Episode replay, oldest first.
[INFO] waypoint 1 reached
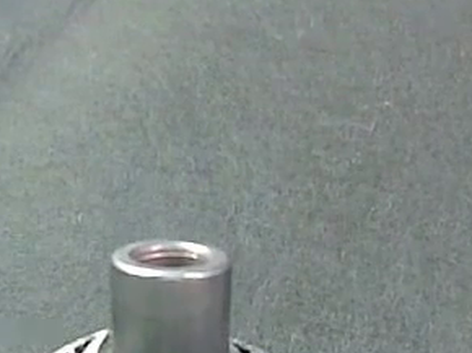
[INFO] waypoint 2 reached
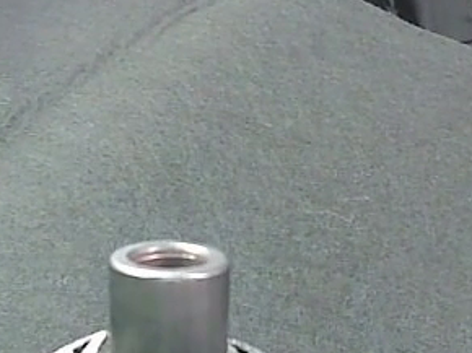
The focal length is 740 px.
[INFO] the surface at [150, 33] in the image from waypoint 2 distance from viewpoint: 42 centimetres
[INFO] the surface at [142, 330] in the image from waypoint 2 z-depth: 11 centimetres
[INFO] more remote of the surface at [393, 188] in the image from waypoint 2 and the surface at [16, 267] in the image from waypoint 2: the surface at [393, 188] in the image from waypoint 2
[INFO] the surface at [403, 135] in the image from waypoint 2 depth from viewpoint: 38 centimetres
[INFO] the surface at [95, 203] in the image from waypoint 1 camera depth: 28 centimetres
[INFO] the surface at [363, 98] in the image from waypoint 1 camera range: 33 centimetres
